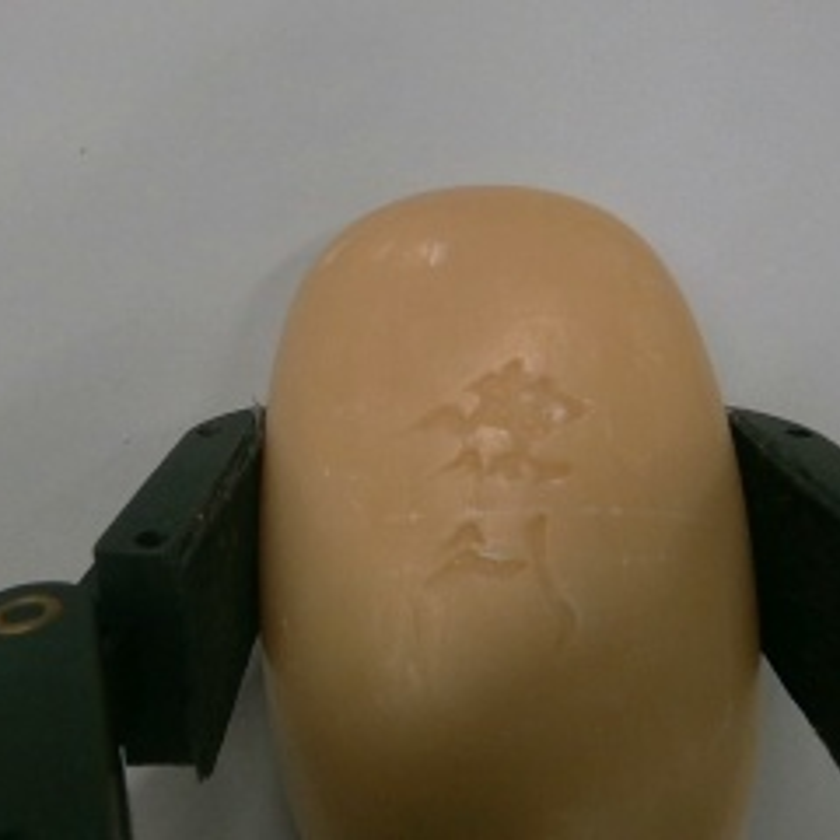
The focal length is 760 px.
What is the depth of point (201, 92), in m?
0.131
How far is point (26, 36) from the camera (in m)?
0.135
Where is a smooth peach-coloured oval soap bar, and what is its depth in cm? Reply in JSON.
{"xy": [512, 624], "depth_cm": 7.2}
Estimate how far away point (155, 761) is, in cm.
7.1
